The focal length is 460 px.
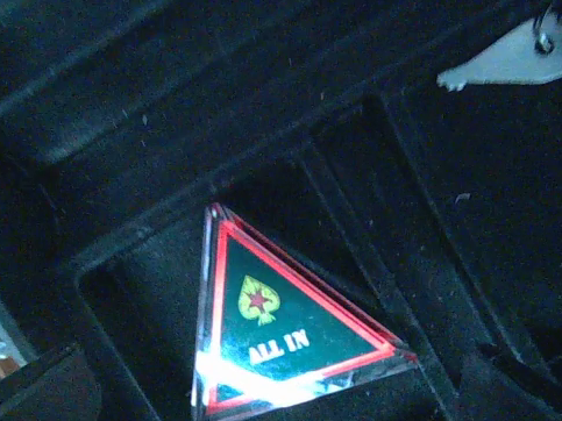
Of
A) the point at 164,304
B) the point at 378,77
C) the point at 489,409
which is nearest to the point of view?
the point at 489,409

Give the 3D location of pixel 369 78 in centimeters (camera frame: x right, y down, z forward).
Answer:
(2.3, -3.4, 11.8)

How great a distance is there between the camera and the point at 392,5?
0.13 meters

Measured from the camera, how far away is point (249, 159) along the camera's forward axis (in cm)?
12.1

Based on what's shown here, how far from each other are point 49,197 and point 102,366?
0.05 metres

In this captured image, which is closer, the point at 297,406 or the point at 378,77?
the point at 378,77

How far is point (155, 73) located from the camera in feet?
0.43

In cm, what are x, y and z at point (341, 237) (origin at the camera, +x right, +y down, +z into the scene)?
(1.8, 0.8, 13.4)

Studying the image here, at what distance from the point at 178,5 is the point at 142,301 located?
8.9 centimetres

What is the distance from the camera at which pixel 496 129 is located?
13.3 centimetres

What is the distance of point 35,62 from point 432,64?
115 mm

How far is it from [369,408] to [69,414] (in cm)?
9.4

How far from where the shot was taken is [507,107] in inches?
5.19

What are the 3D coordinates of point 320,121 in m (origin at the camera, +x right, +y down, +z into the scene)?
(0.010, -0.024, 0.121)

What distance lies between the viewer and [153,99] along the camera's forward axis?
133 mm

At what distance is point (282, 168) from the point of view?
0.442 ft

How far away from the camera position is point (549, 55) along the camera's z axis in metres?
0.13

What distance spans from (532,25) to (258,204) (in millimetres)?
91

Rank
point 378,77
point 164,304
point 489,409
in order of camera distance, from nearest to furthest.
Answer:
point 489,409, point 378,77, point 164,304

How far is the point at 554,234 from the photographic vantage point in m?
0.14

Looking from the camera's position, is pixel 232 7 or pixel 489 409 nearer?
pixel 489 409

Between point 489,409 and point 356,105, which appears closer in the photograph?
point 489,409
